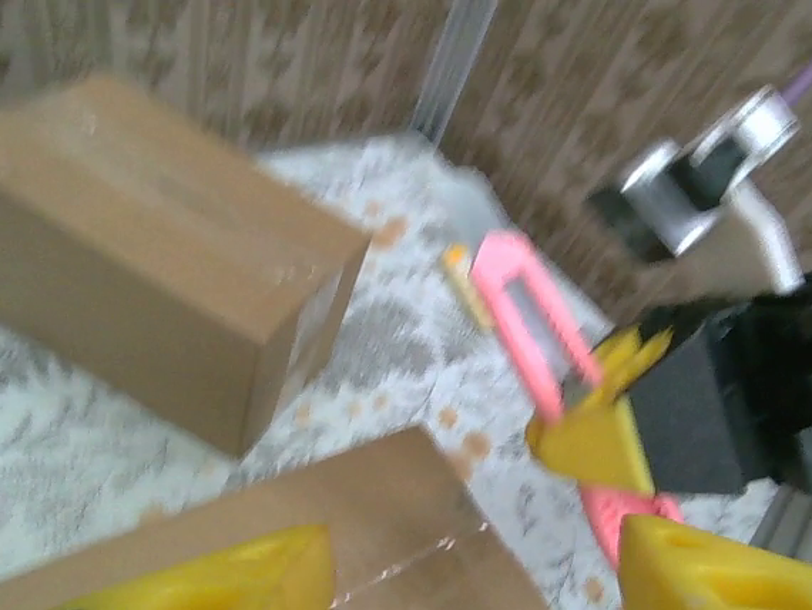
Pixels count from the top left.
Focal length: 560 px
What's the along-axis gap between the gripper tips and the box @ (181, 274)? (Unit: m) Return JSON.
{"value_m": 0.240}
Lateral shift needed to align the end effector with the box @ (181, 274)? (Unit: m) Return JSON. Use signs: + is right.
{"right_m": -0.167}
